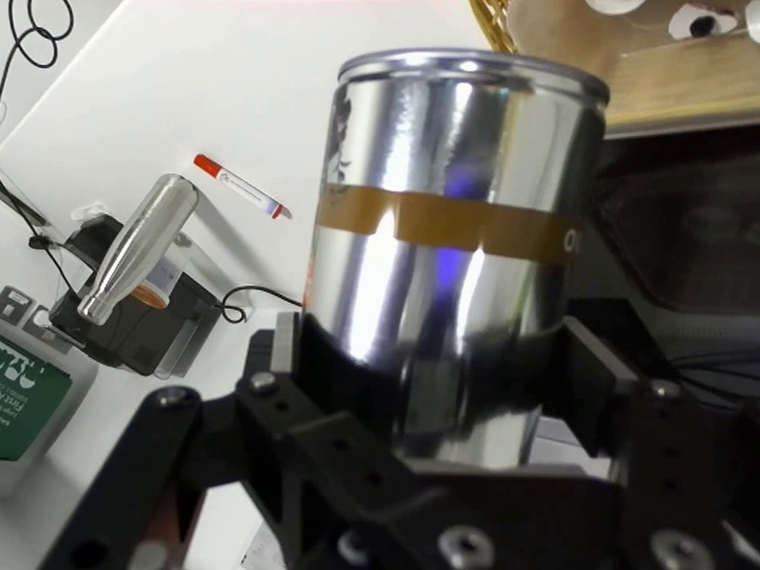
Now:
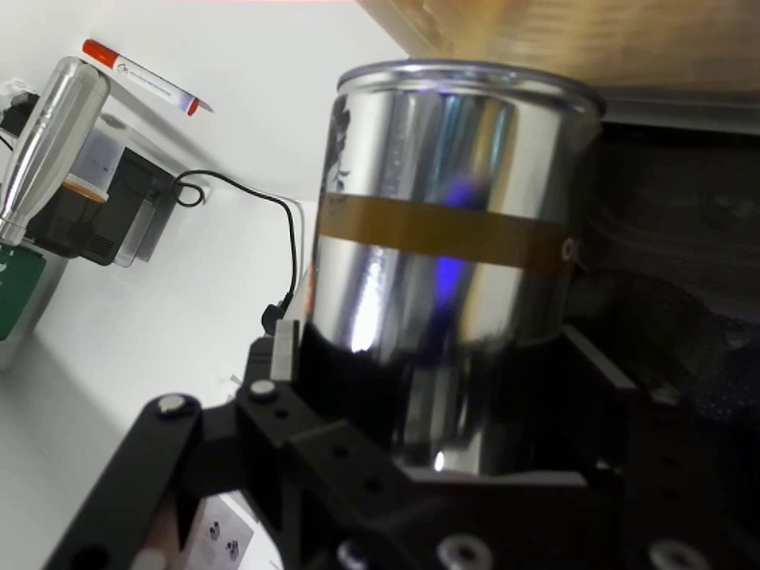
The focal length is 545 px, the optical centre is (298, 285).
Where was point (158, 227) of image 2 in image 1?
[196, 346]
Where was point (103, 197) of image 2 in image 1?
[165, 302]
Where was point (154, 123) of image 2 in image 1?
[225, 237]
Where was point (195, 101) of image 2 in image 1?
[279, 207]
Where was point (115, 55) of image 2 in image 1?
[219, 167]
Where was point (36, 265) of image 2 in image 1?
[62, 385]
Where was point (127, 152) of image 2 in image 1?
[183, 274]
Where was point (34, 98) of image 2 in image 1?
[111, 218]
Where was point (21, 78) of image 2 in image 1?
[103, 201]
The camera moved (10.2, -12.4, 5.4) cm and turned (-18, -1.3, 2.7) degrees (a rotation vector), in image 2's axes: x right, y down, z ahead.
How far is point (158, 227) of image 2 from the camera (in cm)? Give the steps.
Match in image 1: (196, 346)
Lens distortion: small
Corrected for the turn = (196, 346) rotated by (18, 1.3, -2.7) degrees = (207, 178)
Disparity in x = 207 - 158 = 49 px
Pixels from centre = 207 - 298 = -91 px
Depth = (focal length * move right - pixels from centre * move ahead) / disparity = (545 * 10.2 - (-91) * 5.4) / 49 = (5559 - (-491.4)) / 49 = 6050.4 / 49 = 123.5 cm
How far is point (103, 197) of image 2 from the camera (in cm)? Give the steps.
Match in image 1: (165, 302)
Lens distortion: small
Corrected for the turn = (165, 302) rotated by (18, 1.3, -2.7) degrees = (170, 133)
Disparity in x = 170 - 103 = 67 px
Pixels from centre = 170 - 298 = -128 px
Depth = (focal length * move right - pixels from centre * move ahead) / disparity = (545 * 10.2 - (-128) * 5.4) / 67 = (5559 - (-691.2)) / 67 = 6250.2 / 67 = 93.3 cm
